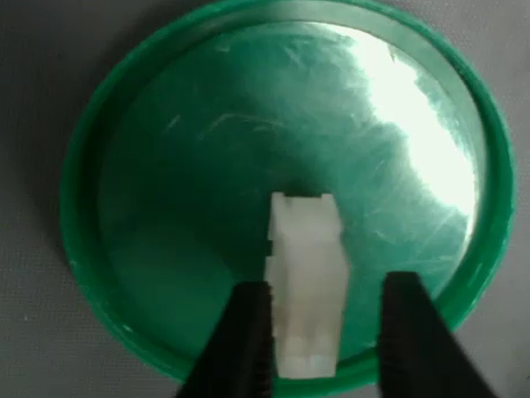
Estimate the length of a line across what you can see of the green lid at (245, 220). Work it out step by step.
True size ≈ 8.8 cm
Edge pixels: (98, 318), (471, 70)
Apparent size = √((471 − 98)² + (318 − 70)²) = 448 px
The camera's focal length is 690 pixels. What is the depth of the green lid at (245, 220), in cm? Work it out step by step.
Distance = focal length × true size ÷ apparent size = 690 × 8.8 ÷ 448 = 13.6 cm
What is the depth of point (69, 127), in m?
0.13
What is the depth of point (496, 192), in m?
0.14
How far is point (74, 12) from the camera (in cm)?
12.4
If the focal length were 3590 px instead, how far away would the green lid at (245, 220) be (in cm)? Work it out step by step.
Distance = focal length × true size ÷ apparent size = 3590 × 8.8 ÷ 448 = 70.5 cm
